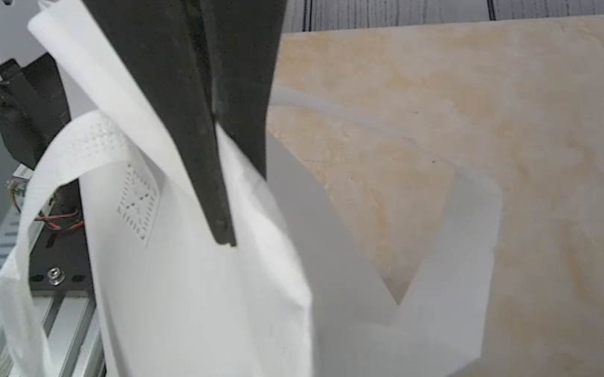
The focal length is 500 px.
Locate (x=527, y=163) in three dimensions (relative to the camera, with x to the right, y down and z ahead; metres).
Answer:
(0.194, -0.020, 0.435)

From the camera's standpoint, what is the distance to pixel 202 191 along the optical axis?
128 millimetres

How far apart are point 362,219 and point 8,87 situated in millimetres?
278

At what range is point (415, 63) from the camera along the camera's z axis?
1.753 ft

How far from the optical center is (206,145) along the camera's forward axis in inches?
4.75

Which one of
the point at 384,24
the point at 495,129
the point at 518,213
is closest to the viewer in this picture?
the point at 518,213

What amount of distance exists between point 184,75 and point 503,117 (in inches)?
16.57

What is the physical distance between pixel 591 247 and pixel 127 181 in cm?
34.4

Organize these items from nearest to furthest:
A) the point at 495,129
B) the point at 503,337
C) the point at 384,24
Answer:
the point at 503,337, the point at 495,129, the point at 384,24

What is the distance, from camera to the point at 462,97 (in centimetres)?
49.6

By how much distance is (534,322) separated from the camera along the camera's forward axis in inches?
13.75

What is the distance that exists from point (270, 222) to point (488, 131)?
40.0cm

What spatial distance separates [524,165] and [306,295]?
0.390 m

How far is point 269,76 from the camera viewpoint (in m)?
0.117

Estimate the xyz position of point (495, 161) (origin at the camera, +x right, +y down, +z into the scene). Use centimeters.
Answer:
(16.8, -2.2, 44.0)

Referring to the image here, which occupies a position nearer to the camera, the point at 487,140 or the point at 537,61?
the point at 487,140

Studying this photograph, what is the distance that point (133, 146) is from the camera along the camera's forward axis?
0.178 meters

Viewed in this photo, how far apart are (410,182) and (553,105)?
0.165m

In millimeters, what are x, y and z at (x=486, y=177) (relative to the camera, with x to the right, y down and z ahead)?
(154, -9, 425)

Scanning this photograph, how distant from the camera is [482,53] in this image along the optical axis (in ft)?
1.760

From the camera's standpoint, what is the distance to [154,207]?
175 millimetres

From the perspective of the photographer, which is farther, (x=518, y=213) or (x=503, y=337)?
(x=518, y=213)

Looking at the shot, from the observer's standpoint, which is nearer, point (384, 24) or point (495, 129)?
point (495, 129)
